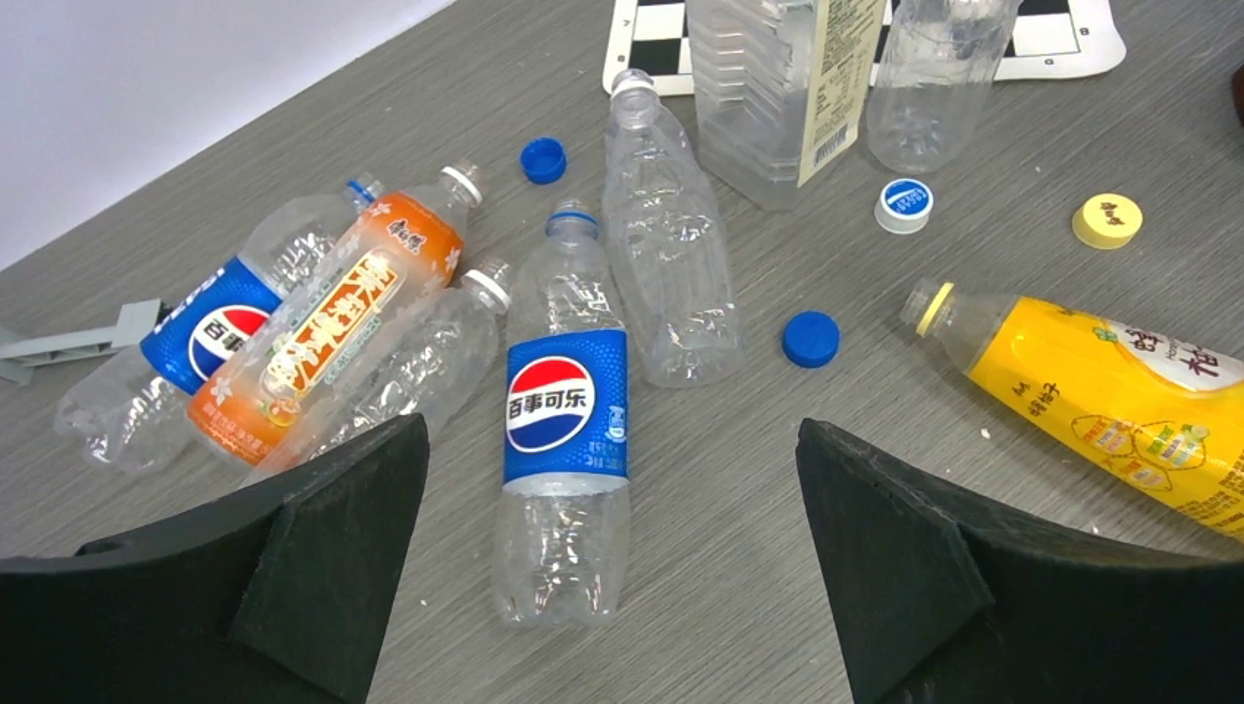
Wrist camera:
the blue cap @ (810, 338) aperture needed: 0.030 m
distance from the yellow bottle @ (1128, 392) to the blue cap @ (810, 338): 0.140 m
